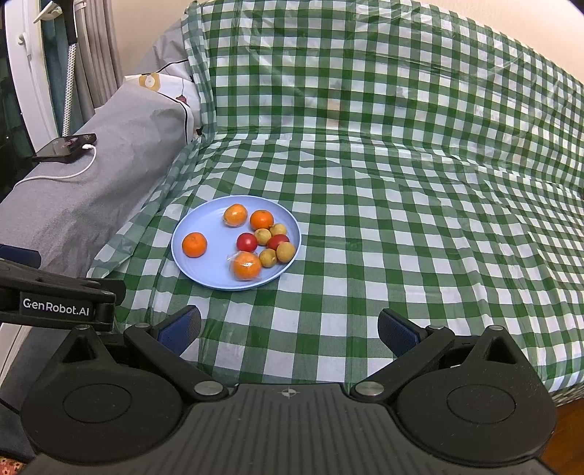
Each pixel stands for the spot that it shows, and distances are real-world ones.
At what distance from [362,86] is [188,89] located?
17.76 inches

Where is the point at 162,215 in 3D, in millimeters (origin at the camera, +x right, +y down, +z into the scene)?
(-215, -49, 429)

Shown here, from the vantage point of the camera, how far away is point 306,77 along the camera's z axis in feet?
1.990

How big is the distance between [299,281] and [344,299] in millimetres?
66

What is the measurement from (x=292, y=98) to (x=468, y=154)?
0.526 m

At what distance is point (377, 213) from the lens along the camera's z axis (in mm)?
476

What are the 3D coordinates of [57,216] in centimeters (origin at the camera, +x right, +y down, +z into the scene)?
(-32.6, -4.0, 28.1)

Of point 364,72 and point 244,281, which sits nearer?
point 244,281

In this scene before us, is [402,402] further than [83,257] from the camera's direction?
No

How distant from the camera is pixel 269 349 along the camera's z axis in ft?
0.999

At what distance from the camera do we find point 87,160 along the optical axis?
0.337 m

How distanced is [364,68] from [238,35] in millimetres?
336

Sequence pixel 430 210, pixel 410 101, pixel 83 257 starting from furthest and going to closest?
pixel 410 101 > pixel 430 210 > pixel 83 257

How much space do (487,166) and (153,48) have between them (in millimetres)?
1020

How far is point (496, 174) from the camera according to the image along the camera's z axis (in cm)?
57.6

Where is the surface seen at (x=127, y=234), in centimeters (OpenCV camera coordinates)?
(-25.8, -1.6, 38.1)

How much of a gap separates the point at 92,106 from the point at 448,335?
1108 mm

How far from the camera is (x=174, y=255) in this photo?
1.192 feet

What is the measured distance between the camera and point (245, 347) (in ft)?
0.999

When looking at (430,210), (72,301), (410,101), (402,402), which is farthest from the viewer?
(410,101)

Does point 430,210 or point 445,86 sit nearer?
point 430,210

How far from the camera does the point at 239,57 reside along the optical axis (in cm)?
58.3

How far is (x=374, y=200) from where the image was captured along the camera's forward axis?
19.66 inches
